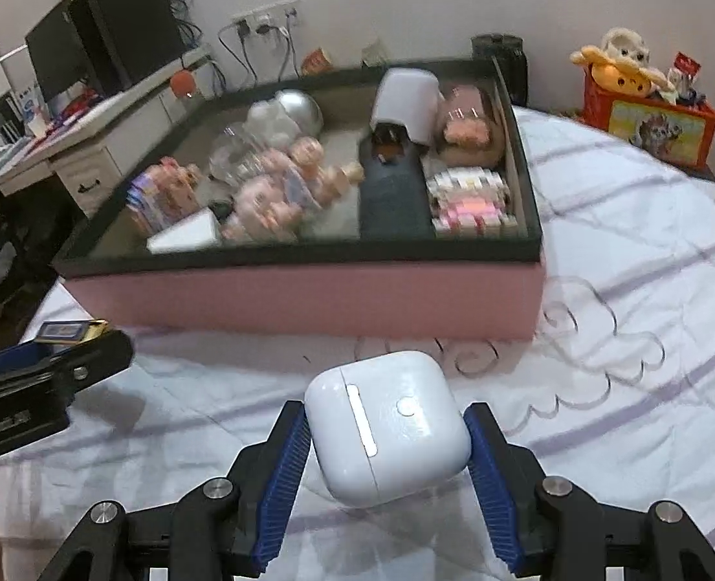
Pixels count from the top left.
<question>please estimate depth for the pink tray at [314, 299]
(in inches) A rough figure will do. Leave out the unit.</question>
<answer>7</answer>
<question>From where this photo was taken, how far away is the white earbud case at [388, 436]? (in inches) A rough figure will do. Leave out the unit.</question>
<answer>4</answer>
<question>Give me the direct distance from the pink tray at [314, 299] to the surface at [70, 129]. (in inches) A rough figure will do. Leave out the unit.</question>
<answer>45</answer>
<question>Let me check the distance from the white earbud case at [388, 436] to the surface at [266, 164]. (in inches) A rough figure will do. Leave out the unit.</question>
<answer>7</answer>
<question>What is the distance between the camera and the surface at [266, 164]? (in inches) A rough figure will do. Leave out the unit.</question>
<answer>8</answer>
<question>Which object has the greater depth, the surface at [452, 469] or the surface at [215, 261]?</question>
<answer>surface at [215, 261]</answer>
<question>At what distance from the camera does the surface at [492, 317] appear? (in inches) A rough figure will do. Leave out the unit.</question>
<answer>6</answer>
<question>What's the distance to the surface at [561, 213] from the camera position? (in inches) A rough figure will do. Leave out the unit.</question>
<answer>8</answer>
